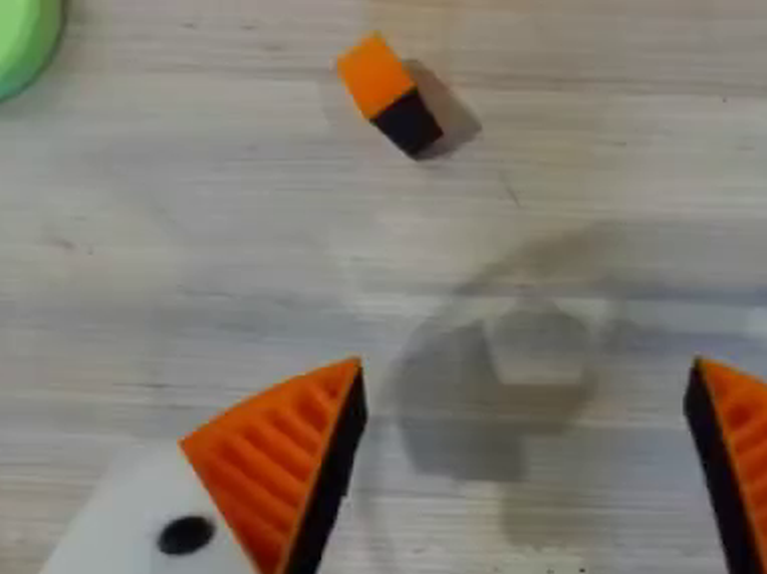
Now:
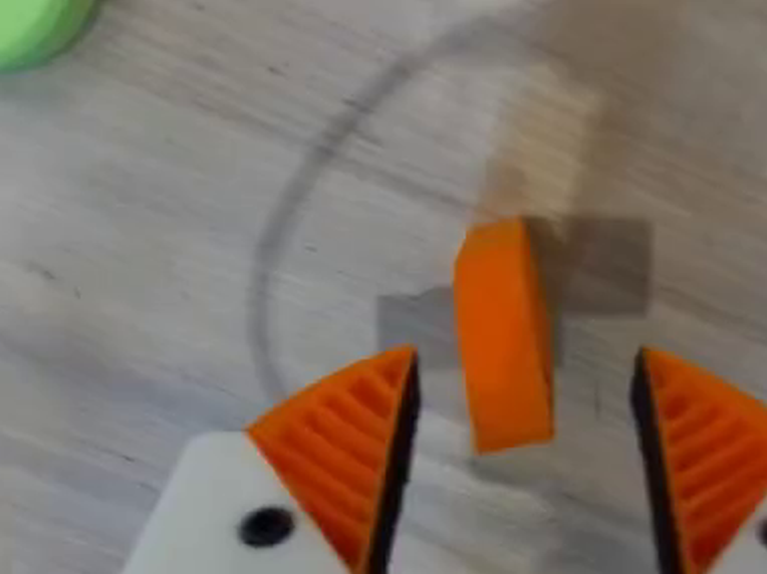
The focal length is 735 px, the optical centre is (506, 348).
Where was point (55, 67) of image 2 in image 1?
[41, 82]
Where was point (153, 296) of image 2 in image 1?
[147, 231]
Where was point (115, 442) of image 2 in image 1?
[146, 373]
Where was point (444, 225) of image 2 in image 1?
[344, 92]
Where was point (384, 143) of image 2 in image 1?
[281, 48]
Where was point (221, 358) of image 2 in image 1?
[210, 264]
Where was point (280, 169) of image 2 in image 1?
[213, 96]
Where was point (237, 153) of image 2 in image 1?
[181, 95]
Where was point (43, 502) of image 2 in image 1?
[100, 454]
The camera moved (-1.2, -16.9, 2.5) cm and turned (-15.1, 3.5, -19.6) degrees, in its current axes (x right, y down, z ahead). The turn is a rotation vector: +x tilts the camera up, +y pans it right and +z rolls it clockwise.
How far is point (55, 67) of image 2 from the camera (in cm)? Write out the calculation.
In image 1: (41, 82)
Lens distortion: small
With the camera's turn undone = (41, 82) rotated by (15.1, -3.5, 19.6) degrees = (64, -377)
Disparity in y = -377 - 67 = -444 px
Pixels from centre = -377 - 348 = -725 px
Depth = (focal length × move down - pixels from centre × move ahead) / disparity = (735 × (-16.9) - (-725) × 2.5) / (-444) = (-12421.5 - (-1812.5)) / (-444) = -10609 / (-444) = 23.9 cm
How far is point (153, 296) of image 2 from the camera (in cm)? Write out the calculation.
In image 1: (147, 231)
Lens distortion: small
With the camera's turn undone = (147, 231) rotated by (15.1, -3.5, 19.6) degrees = (153, -130)
Disparity in y = -130 - 296 = -426 px
Pixels from centre = -130 - 348 = -478 px
Depth = (focal length × move down - pixels from centre × move ahead) / disparity = (735 × (-16.9) - (-478) × 2.5) / (-426) = (-12421.5 - (-1195)) / (-426) = -11226.5 / (-426) = 26.4 cm
